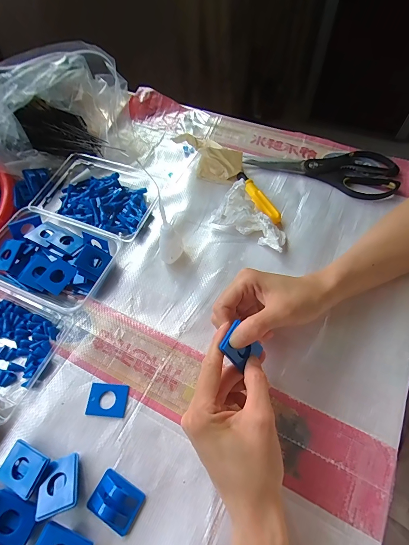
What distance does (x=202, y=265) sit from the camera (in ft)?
1.27

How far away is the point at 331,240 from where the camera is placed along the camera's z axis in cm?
39.1

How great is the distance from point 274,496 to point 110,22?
1.57 metres

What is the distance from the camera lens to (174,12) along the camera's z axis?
43.99 inches

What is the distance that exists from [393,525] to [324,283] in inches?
11.12

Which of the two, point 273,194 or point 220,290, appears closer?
point 220,290

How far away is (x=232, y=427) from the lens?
230 mm

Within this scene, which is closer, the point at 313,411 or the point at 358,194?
the point at 313,411

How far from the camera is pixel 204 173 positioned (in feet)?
1.50

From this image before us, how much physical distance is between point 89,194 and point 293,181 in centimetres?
30.7

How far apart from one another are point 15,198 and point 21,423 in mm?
305

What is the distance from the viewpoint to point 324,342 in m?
0.33

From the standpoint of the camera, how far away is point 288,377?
30.9cm

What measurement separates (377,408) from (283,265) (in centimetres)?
18.3

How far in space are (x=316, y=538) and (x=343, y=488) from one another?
0.05m

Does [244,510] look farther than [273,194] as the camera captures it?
No

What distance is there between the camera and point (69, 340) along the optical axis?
0.35 metres

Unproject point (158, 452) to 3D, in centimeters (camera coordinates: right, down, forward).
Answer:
(-4.5, 17.8, 28.6)

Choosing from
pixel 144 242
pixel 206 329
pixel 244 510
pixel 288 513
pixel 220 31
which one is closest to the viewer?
pixel 244 510

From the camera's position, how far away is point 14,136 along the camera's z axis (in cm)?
44.2

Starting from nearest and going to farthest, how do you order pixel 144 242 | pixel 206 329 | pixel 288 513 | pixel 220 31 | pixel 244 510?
pixel 244 510, pixel 288 513, pixel 206 329, pixel 144 242, pixel 220 31

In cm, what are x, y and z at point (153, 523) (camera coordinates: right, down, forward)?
(-4.6, 22.5, 26.0)

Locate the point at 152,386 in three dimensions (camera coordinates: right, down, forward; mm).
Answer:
(-56, 123, 314)
